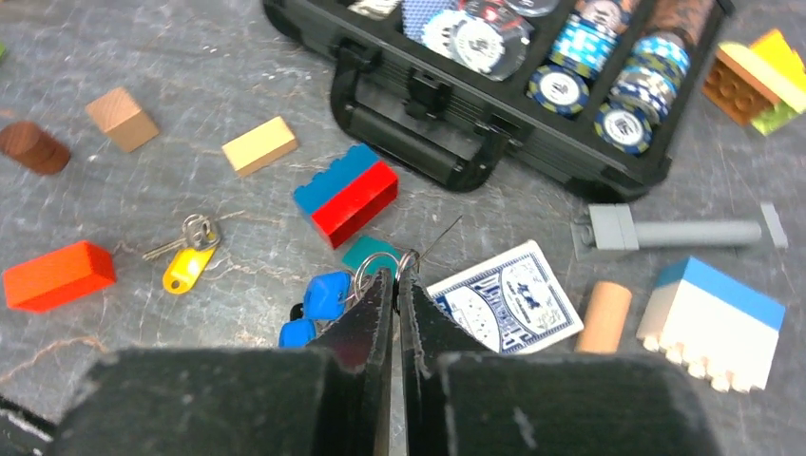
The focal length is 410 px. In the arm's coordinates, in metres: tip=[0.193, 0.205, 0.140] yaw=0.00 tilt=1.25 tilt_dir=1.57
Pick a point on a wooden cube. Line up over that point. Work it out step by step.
Wooden cube: at (122, 119)
Going straight down, the gripper lands at: (393, 326)
Error right in the image ~ -0.198 m
Error up in the image ~ 0.141 m
Image right, in the arm's axes = (cos(yaw), sin(yaw)) = (cos(0.00), sin(0.00)) = (1.000, 0.000)
Image up, in the arm's axes = (-sin(yaw), cos(yaw)) = (0.000, 1.000)
Move = error right * image right + error up * image up = -0.198 * (1.000, 0.000) + 0.141 * (0.000, 1.000) = (-0.198, 0.141) m
Goal = tip + move = (0.193, 0.205) + (-0.198, 0.141) = (-0.005, 0.346) m
Length of the move = sqrt((-0.198)**2 + 0.141**2) = 0.243 m
Lined up already (within 0.02 m)? 0.243 >= 0.02, so no
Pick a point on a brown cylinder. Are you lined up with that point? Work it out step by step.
Brown cylinder: at (611, 296)
Going straight down, the gripper lands at: (393, 326)
Error right in the image ~ 0.142 m
Error up in the image ~ 0.018 m
Image right, in the arm's axes = (cos(yaw), sin(yaw)) = (cos(0.00), sin(0.00)) = (1.000, 0.000)
Image up, in the arm's axes = (-sin(yaw), cos(yaw)) = (0.000, 1.000)
Move = error right * image right + error up * image up = 0.142 * (1.000, 0.000) + 0.018 * (0.000, 1.000) = (0.142, 0.018) m
Goal = tip + move = (0.193, 0.205) + (0.142, 0.018) = (0.335, 0.223) m
Length of the move = sqrt(0.142**2 + 0.018**2) = 0.143 m
Lined up (within 0.02 m)? 0.143 >= 0.02, so no
